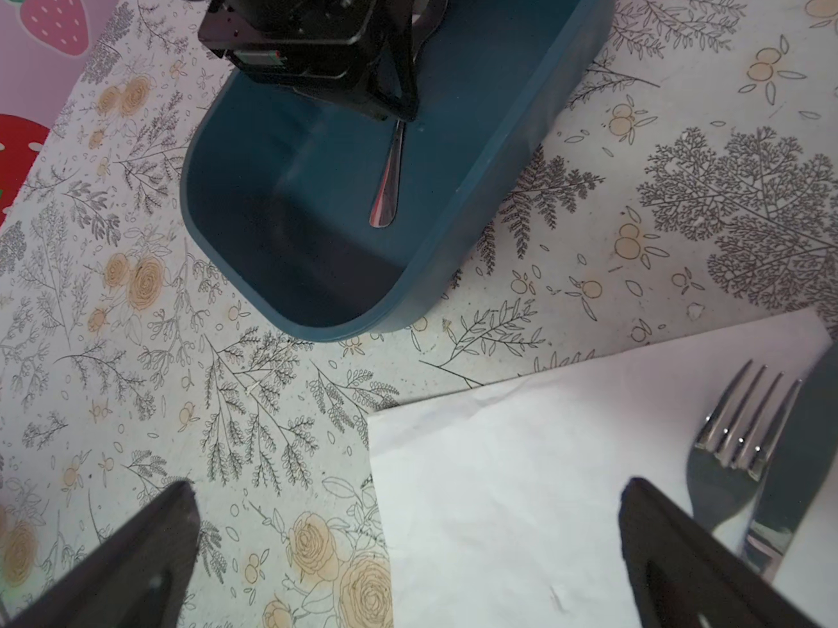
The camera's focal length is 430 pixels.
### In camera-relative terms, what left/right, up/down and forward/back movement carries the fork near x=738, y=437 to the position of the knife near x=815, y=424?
0.022 m to the right, 0.008 m up, 0.008 m back

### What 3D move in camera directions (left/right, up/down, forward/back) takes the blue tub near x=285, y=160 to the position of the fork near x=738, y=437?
0.210 m to the right, 0.127 m down, 0.119 m back

